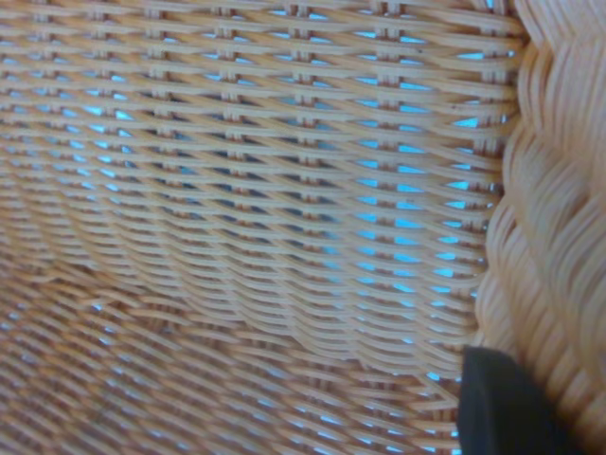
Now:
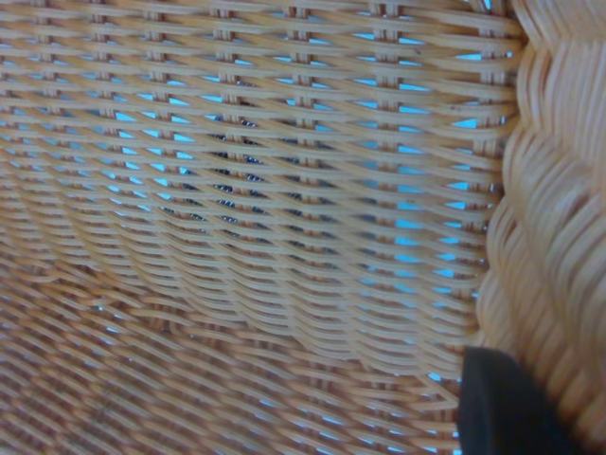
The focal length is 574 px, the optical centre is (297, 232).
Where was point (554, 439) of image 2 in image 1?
on the gripper
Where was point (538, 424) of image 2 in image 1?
on the gripper
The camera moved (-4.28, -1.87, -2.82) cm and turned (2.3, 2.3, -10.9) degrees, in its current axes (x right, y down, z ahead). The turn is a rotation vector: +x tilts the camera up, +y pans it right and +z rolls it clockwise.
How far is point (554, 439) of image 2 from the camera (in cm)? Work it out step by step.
Same point in image 1: it moves with the camera, so can't triangulate
Estimated depth ~ 8.3 cm
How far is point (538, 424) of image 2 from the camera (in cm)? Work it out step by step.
Same point in image 1: it moves with the camera, so can't triangulate
Estimated depth ~ 8.8 cm
